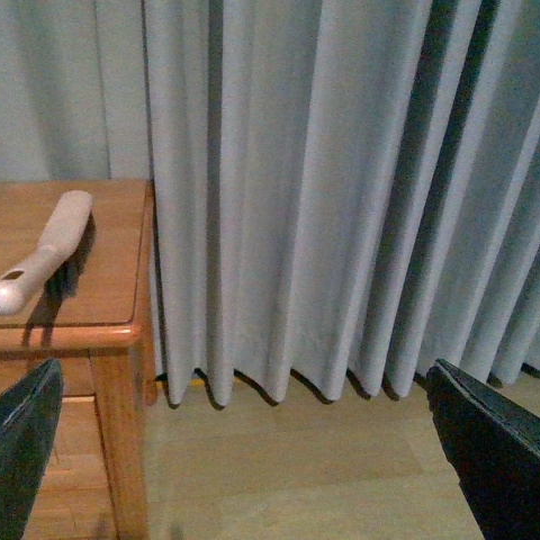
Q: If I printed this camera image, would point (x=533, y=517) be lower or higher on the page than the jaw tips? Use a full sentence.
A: Point (x=533, y=517) is lower in the camera image.
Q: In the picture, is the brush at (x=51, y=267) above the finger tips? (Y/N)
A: Y.
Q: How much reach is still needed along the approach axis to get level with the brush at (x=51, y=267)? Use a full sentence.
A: Projected onto the approach axis, the distance from the fingertips to the brush at (x=51, y=267) comes to 10.3 in.
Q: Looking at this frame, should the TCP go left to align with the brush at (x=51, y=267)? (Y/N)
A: Y
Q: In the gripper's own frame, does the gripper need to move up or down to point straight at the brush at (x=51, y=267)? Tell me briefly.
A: Go down.
